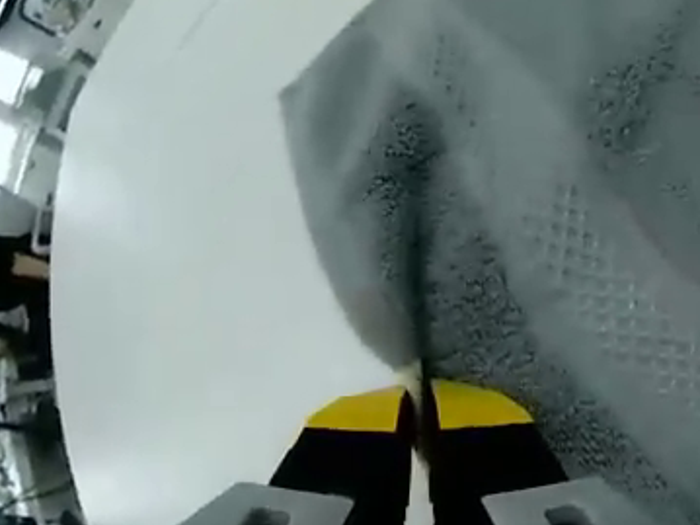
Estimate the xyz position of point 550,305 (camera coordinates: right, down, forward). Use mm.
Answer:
(55, 13, 106)

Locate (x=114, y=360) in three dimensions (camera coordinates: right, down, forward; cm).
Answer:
(-20.7, 8.9, 31.2)

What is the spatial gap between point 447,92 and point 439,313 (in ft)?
0.255

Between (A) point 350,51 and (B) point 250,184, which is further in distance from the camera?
(B) point 250,184

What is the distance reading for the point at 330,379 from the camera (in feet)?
0.518

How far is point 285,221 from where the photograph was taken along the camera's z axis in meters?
0.190

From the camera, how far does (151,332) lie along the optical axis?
265 millimetres

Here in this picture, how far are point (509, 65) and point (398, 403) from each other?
11.3 cm

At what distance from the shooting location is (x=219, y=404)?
202mm

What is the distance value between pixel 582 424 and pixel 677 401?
28 millimetres

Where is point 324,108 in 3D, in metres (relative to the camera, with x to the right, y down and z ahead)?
(-0.013, -0.070, 0.180)

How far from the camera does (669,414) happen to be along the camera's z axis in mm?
79

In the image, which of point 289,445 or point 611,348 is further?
point 289,445

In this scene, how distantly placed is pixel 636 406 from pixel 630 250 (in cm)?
4.3

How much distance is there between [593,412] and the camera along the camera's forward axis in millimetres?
93

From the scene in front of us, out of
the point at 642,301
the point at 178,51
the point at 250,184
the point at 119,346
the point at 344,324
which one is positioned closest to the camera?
the point at 642,301

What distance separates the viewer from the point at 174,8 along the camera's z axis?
43.8 cm

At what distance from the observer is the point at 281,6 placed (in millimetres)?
244

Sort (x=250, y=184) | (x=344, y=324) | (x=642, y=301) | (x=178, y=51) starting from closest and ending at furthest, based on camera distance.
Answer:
(x=642, y=301) < (x=344, y=324) < (x=250, y=184) < (x=178, y=51)

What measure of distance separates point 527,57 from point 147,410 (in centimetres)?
30.6

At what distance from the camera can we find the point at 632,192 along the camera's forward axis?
94 mm

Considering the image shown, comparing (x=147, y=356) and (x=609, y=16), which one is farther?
(x=147, y=356)

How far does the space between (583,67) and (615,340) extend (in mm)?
85
